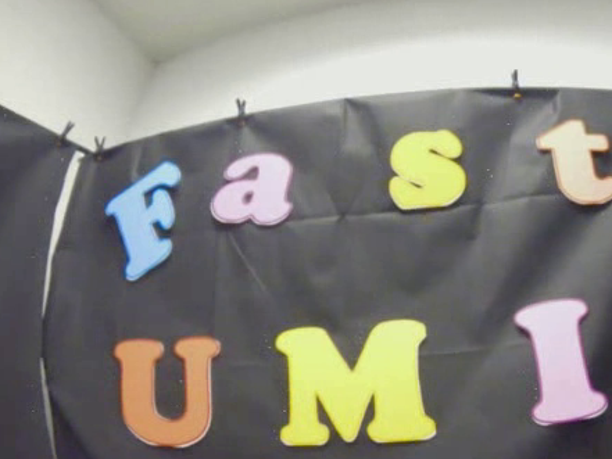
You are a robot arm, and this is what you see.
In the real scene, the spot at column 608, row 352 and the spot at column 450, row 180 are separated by 0.64m, point to point.
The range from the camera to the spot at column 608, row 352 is 0.80m.
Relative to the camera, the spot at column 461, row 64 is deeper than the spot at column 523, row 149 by 0.58m.
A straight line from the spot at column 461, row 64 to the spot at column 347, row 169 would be 0.92m long.
